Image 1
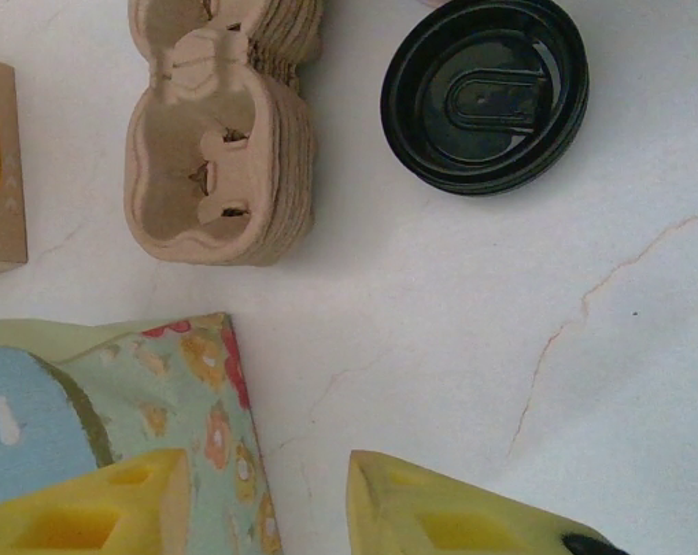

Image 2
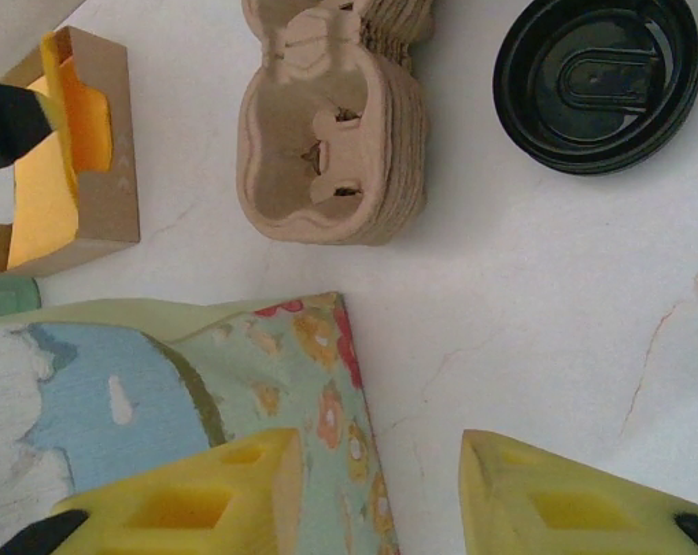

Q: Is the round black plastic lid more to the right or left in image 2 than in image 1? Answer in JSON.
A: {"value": "right"}
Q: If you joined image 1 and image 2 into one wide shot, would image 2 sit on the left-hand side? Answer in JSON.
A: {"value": "yes"}
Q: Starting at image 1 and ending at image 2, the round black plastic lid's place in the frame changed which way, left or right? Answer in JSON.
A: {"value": "right"}
